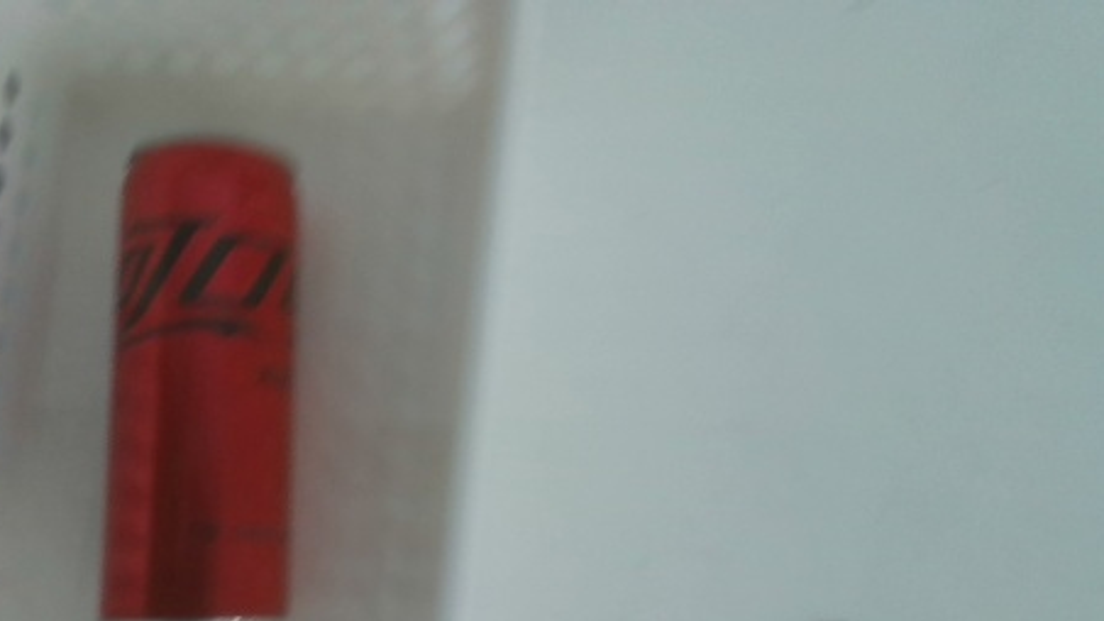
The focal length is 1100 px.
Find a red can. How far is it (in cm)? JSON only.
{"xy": [203, 380], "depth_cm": 30.8}
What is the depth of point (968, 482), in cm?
34.0
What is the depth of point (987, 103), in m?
0.36
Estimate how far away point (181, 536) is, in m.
0.30
